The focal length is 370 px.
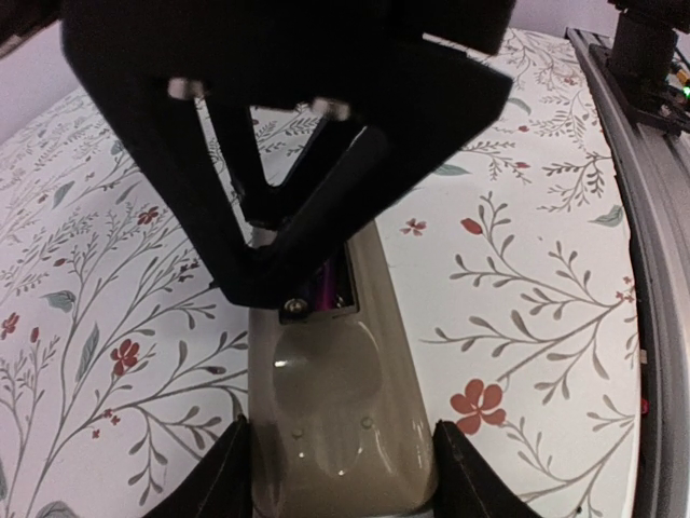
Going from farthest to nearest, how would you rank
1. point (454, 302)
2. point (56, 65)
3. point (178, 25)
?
point (56, 65), point (454, 302), point (178, 25)

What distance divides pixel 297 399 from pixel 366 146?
0.064 metres

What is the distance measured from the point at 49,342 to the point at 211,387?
0.314ft

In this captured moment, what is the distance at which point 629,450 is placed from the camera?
8.1 cm

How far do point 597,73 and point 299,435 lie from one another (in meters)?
0.394

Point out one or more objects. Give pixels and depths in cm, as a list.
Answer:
- remote control (334, 399): 8.7 cm
- aluminium rail (647, 216): 14.8 cm

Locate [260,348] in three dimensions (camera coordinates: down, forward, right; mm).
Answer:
(28, 105, -24)

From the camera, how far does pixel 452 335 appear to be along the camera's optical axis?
120 millimetres

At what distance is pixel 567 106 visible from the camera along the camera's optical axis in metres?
0.227

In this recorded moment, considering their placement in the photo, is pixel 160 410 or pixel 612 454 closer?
pixel 612 454

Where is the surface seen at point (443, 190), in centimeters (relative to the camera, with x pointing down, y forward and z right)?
(-3.1, 17.1, 4.9)

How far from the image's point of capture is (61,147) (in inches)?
11.41

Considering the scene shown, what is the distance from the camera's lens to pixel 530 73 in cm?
27.0

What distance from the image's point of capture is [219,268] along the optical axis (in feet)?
0.272

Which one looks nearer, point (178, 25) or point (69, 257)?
point (178, 25)

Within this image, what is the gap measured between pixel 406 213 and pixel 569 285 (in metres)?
0.078

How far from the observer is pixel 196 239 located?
7.5 centimetres

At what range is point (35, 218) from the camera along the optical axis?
207 mm
